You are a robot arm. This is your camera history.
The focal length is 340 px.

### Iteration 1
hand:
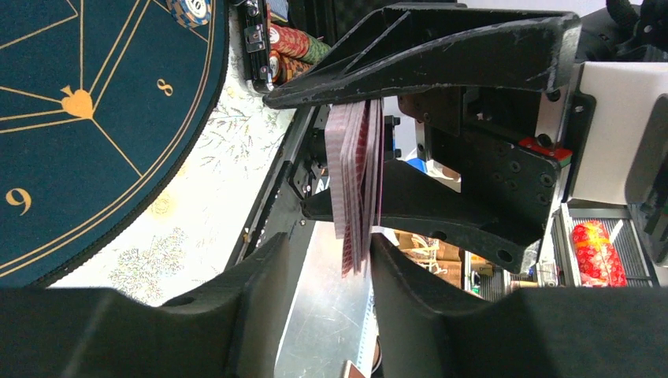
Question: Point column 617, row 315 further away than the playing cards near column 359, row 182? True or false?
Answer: False.

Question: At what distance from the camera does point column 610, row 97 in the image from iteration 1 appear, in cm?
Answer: 11.9


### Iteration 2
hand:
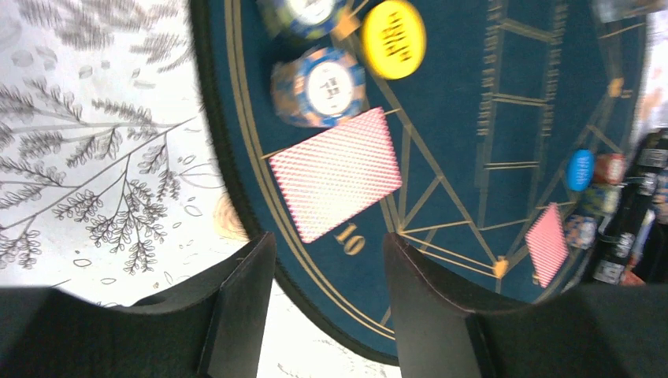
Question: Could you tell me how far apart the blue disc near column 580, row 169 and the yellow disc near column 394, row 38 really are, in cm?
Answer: 31.7

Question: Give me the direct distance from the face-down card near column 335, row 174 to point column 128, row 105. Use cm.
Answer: 12.4

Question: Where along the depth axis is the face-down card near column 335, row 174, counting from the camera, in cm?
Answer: 22.9

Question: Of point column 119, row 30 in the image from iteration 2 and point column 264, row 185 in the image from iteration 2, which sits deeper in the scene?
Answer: point column 264, row 185 in the image from iteration 2

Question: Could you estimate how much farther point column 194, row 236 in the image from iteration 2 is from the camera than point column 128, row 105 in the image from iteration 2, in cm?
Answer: 2.6

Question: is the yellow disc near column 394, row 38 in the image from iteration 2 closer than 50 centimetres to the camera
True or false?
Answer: True.

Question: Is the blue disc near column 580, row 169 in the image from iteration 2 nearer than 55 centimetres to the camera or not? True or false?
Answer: True.

